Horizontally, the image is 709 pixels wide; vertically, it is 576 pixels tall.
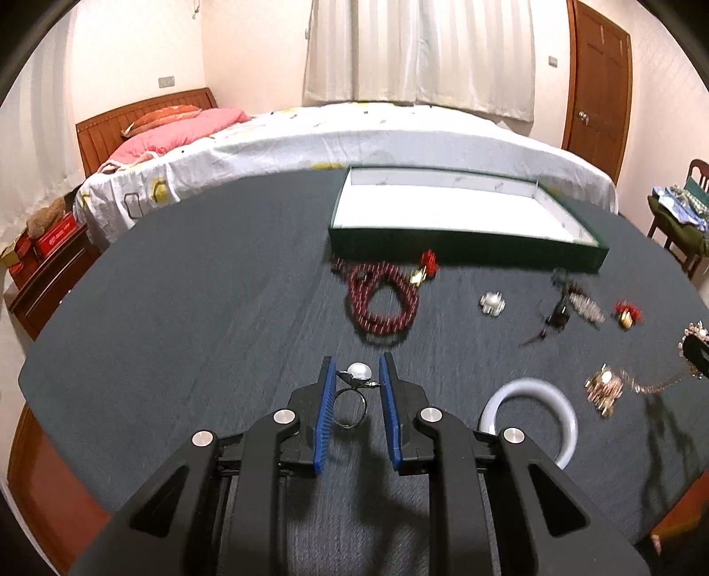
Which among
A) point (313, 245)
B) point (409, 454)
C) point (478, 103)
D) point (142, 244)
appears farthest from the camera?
point (478, 103)

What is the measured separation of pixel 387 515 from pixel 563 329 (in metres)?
0.20

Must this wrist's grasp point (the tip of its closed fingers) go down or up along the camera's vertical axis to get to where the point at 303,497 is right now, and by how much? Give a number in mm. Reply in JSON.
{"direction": "down", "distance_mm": 68}

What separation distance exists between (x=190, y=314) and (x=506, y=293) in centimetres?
28.3

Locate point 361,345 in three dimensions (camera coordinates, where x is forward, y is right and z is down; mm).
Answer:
(184, 3, 33)

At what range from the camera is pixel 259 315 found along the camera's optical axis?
0.21m

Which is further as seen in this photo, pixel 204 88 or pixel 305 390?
pixel 204 88

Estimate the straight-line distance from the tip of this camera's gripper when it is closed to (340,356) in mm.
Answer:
48

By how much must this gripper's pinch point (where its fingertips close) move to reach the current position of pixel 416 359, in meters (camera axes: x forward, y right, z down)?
(0.042, 0.039, 0.007)

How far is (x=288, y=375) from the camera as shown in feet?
0.55

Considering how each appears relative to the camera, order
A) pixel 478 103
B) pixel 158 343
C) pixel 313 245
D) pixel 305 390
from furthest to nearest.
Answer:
pixel 478 103
pixel 313 245
pixel 158 343
pixel 305 390

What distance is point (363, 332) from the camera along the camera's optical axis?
19.2cm

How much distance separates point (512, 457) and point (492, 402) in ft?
0.30

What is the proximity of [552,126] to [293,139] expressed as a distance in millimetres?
2108

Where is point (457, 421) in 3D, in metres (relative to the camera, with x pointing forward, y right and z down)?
(0.074, 0.031, 0.039)

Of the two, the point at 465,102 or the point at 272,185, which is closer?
the point at 272,185

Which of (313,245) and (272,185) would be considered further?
(272,185)

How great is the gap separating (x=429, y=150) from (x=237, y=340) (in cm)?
56.2

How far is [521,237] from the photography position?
0.727 feet

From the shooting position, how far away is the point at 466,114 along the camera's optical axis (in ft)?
4.17

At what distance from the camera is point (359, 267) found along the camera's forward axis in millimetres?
222

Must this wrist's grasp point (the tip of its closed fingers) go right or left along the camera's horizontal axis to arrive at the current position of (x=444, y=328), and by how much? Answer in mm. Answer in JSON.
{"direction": "right", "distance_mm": 64}

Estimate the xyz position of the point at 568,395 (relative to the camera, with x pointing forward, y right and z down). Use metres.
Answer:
(0.137, 0.146, 0.069)

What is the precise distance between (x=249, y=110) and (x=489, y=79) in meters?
1.80

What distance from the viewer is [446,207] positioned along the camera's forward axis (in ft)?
1.12

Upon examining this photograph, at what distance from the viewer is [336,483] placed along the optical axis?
0.380 ft

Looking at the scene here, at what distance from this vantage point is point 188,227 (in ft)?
1.16
